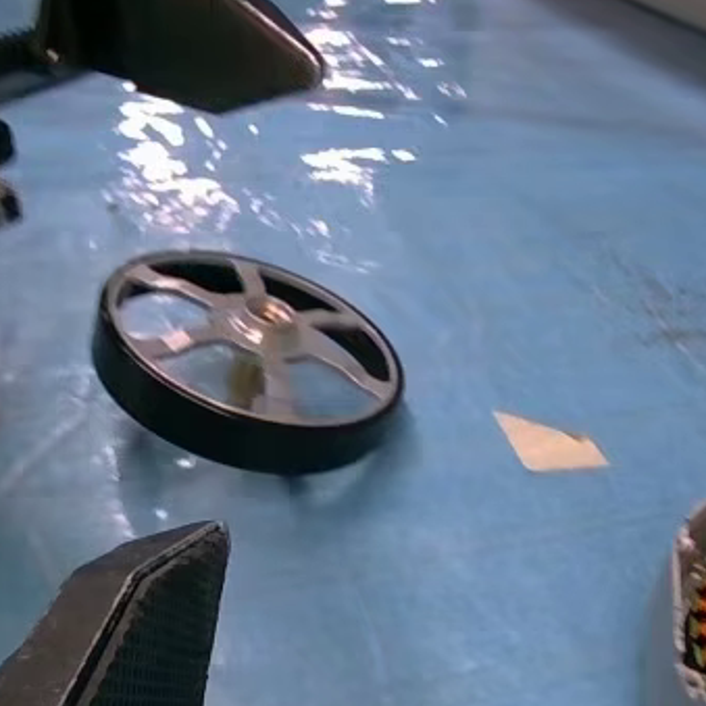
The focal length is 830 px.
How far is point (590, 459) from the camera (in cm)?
23.8
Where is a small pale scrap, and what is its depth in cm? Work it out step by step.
Pixel: (544, 448)
Edge pixels: (508, 438), (602, 466)
Size in pixels = √((602 - 508)² + (466 - 438)²) = 98 px
Actual size ≈ 2.8 cm
Distance = focal length · actual size / size in pixels = 830 · 2.8 / 98 = 23.7 cm
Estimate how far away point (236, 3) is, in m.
0.163
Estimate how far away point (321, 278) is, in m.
0.312
